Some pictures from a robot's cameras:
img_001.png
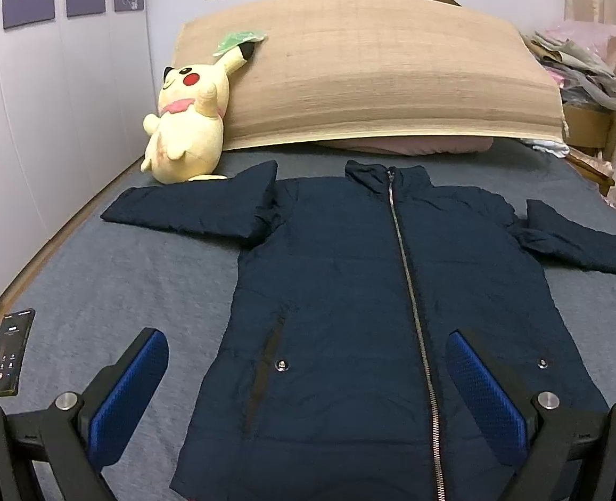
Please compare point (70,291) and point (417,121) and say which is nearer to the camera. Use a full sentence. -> Out of point (70,291) and point (417,121), closest to the camera is point (70,291).
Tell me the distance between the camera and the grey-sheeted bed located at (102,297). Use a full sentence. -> Seen from the camera, the grey-sheeted bed located at (102,297) lies at a depth of 39.6 cm.
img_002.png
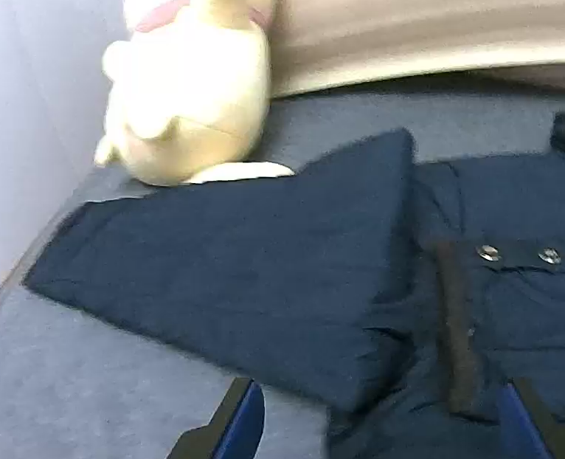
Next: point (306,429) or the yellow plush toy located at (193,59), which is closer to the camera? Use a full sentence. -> In this photo, of point (306,429) and the yellow plush toy located at (193,59), the one closer to the camera is point (306,429).
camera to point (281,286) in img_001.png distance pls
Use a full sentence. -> The range from the camera to point (281,286) in img_001.png is 41.3 cm.
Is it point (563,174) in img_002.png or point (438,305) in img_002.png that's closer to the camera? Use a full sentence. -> Of point (563,174) in img_002.png and point (438,305) in img_002.png, the lower depth value goes to point (438,305) in img_002.png.
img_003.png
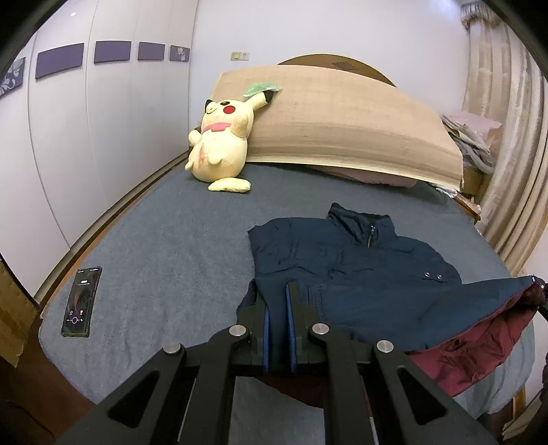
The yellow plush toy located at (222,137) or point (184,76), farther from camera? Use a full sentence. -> Between point (184,76) and the yellow plush toy located at (222,137), the one that lies farther from the camera is point (184,76).
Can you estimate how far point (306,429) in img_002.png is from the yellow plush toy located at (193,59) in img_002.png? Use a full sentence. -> Going straight from the yellow plush toy located at (193,59) in img_002.png to point (306,429) in img_002.png covers 30.9 cm.
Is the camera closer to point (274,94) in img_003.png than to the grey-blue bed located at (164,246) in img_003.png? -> No.
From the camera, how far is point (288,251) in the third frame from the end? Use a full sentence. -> The scene depth at point (288,251) in the third frame from the end is 47.1 cm.
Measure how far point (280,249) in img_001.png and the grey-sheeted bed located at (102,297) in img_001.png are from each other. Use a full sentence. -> The distance from point (280,249) in img_001.png to the grey-sheeted bed located at (102,297) in img_001.png is 27.3 cm.
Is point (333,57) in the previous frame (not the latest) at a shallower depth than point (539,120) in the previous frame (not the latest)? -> No.
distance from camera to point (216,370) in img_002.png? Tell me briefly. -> The depth of point (216,370) in img_002.png is 26.4 cm.
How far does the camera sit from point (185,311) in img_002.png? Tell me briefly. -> Point (185,311) in img_002.png sits 27.0 cm from the camera.
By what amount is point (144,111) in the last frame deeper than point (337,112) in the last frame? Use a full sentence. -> Taking point (337,112) in the last frame as the reference, point (144,111) in the last frame is farther away by 41.5 cm.
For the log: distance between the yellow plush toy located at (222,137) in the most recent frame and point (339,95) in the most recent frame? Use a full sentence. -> The Euclidean distance from the yellow plush toy located at (222,137) in the most recent frame to point (339,95) in the most recent frame measures 48.4 cm.
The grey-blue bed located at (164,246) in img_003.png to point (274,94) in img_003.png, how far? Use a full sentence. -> A string stretched from the grey-blue bed located at (164,246) in img_003.png to point (274,94) in img_003.png would measure 66.3 cm.
